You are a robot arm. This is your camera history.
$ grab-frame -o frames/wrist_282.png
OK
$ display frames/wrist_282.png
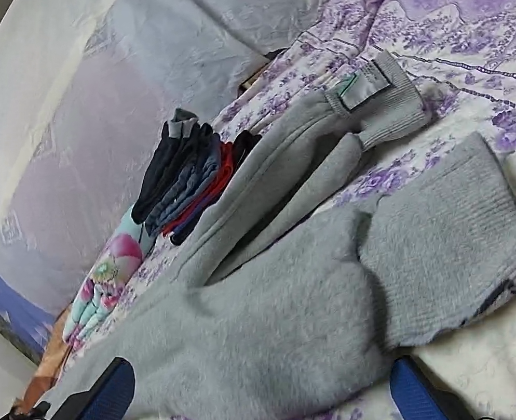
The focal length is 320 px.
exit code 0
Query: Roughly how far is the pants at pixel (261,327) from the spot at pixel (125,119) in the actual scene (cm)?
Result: 100.5cm
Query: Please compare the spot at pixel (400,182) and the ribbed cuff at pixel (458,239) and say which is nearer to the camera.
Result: The ribbed cuff at pixel (458,239)
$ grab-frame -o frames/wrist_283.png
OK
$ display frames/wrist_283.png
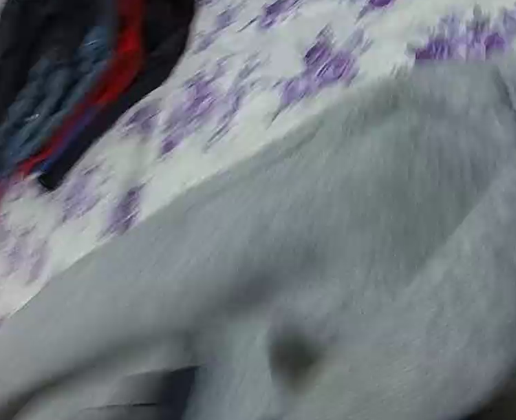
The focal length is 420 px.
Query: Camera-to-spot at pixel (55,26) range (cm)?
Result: 33.3cm
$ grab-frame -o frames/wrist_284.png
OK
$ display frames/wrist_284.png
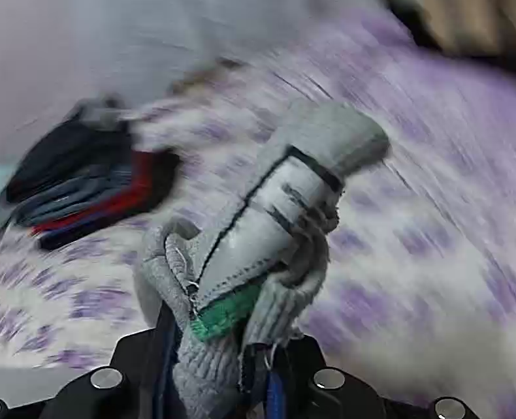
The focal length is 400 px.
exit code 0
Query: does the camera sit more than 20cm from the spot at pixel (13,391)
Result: Yes
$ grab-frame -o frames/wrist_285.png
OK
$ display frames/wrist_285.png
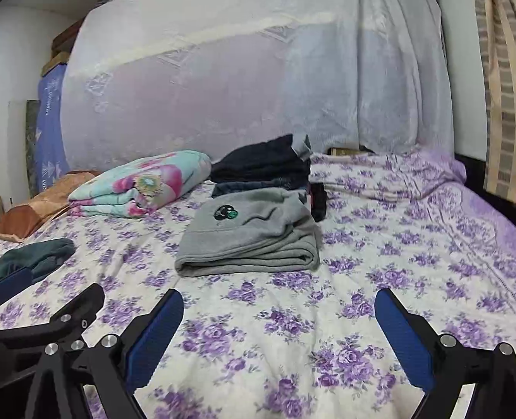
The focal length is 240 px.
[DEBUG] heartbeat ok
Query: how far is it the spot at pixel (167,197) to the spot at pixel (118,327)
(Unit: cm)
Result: 47.2cm
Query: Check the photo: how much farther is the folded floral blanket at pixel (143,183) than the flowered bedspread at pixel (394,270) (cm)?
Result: 27.4cm
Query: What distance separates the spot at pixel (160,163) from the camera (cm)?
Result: 77.1cm
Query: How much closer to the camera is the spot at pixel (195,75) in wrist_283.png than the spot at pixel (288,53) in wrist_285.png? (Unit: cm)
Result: 47.4cm
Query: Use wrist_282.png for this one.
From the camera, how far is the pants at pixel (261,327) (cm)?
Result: 13.5cm
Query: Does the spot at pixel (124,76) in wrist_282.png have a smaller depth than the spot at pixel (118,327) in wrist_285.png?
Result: No
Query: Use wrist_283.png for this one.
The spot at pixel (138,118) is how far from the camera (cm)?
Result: 33.9cm
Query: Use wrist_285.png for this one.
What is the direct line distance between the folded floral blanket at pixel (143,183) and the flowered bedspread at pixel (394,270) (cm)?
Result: 63.2cm
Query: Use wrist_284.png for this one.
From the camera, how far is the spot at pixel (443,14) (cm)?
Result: 54.2cm
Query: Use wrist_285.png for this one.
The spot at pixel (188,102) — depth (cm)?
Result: 89.5cm
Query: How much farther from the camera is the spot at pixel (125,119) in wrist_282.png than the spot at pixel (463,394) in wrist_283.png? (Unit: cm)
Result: 90.1cm
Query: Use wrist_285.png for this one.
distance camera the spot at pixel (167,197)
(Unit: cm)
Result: 67.6cm
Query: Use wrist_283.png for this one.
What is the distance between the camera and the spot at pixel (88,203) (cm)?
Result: 32.2cm
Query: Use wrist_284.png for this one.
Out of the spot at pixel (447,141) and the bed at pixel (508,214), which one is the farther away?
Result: The spot at pixel (447,141)
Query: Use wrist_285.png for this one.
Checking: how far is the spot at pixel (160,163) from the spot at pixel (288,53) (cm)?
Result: 62.2cm
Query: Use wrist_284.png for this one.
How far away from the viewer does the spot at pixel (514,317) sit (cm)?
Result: 19.7cm
